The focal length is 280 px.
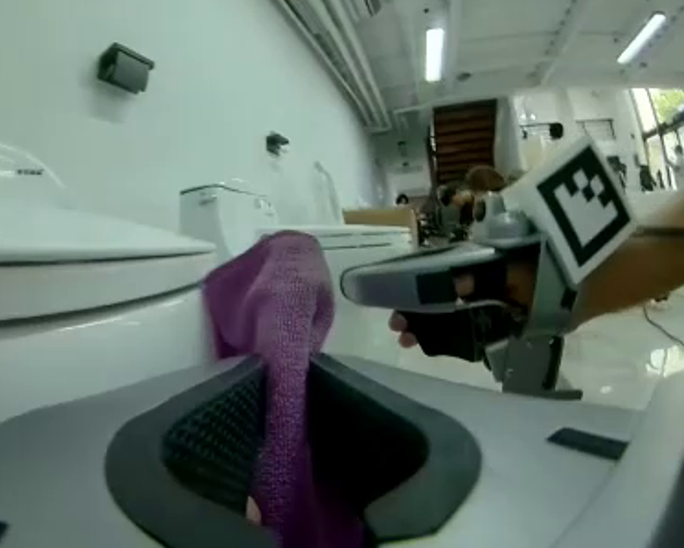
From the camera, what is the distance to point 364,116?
15.078 ft

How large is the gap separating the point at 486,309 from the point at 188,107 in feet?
4.382

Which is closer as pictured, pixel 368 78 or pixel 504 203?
pixel 504 203

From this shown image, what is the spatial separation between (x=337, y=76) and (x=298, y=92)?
1.337m

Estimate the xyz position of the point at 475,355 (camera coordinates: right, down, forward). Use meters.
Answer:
(0.102, 0.064, 0.213)

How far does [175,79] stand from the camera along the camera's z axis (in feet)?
2.859

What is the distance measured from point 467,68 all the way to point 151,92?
4.635 m

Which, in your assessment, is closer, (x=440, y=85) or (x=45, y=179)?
(x=45, y=179)

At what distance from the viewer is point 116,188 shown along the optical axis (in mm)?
710

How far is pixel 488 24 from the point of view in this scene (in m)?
2.599

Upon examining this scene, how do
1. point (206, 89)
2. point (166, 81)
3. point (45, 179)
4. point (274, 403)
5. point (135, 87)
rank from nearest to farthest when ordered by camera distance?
point (274, 403), point (45, 179), point (135, 87), point (166, 81), point (206, 89)

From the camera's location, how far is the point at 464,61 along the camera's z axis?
11.170 ft

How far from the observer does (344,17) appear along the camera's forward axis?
2.050m

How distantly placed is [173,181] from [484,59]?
15.349 ft

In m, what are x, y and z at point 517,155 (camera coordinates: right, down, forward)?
(3.145, -1.907, 4.352)

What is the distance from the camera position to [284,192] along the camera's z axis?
73.79 inches

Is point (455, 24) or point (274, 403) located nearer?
point (274, 403)

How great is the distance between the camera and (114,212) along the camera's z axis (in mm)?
715

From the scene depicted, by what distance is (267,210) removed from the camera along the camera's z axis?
1.069 m

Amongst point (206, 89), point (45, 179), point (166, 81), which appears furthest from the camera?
point (206, 89)

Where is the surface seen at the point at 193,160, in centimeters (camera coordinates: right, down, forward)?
(-64.8, -49.3, 104.2)

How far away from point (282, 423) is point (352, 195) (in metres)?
3.793

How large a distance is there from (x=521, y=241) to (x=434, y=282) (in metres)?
0.058
